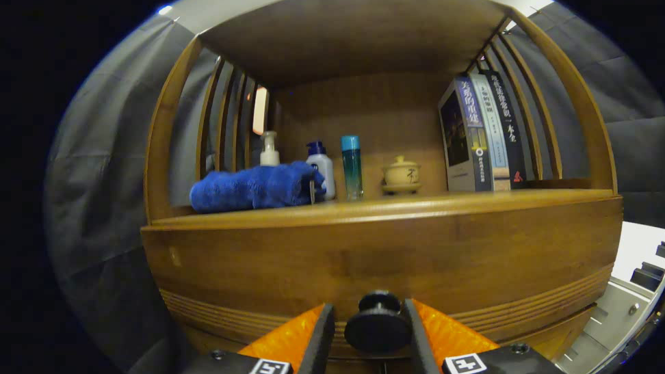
Is the pump bottle at (269, 149) located more distant from the camera compared to the spot at pixel (436, 341)? Write 1 for yes and 0 for no.
1
Does the gap between the lens and the drawer at (382, 261) exceed 290mm? Write 1 for yes and 0 for no.
0
Tell me how far into the scene the tall teal bottle at (352, 166) sits, measured from the camera. Answer in mm. No need to be exact. Just the number.
464
I want to know how far the dark cap at (316, 148) is from the drawer at (382, 261). Answer in mm. No need to be exact. Just the number.
375
I want to know how far the rolled blue towel at (254, 187) is from the small lidded pot at (401, 176). Answer in mm. No need to be exact. Just the number.
285
